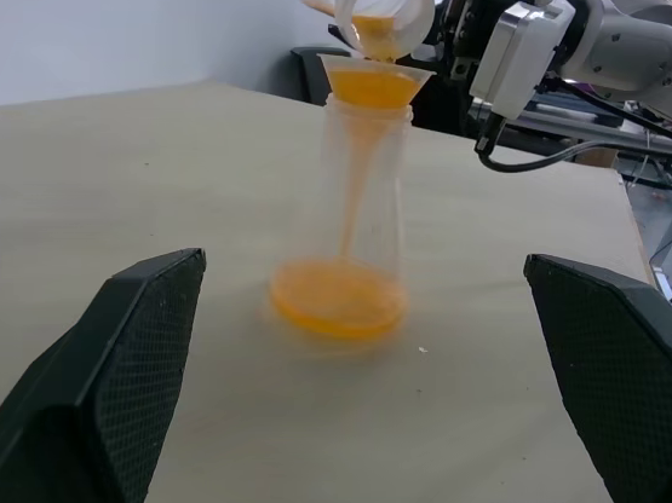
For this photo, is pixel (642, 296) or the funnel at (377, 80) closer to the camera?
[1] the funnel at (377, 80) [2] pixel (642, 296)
2
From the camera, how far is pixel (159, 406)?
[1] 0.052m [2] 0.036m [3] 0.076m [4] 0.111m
3
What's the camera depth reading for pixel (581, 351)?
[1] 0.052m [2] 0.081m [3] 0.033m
2
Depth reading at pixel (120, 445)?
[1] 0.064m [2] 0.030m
1
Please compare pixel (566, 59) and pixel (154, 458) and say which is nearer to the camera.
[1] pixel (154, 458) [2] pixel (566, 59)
1
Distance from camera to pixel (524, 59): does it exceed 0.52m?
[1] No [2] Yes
1
